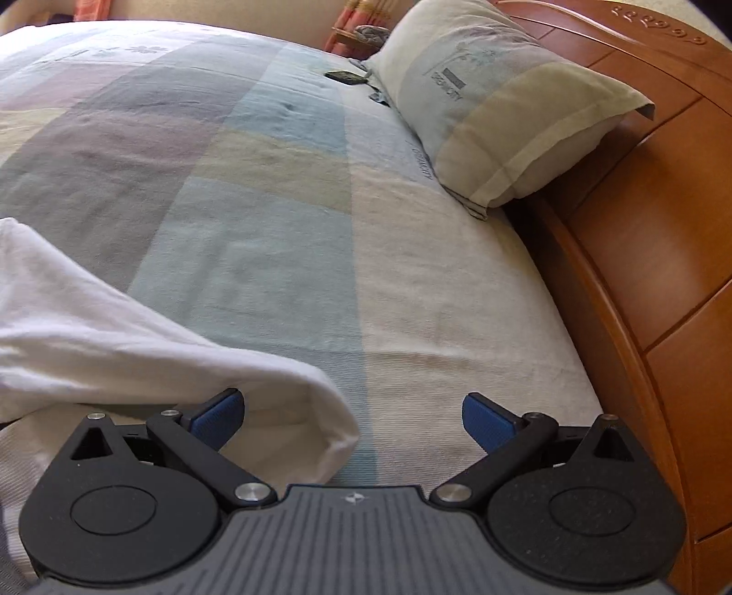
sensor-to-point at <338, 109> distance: 54 cm
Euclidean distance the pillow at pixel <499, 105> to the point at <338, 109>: 29 cm
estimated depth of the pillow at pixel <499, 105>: 39 cm
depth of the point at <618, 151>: 37 cm
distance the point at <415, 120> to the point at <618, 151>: 37 cm
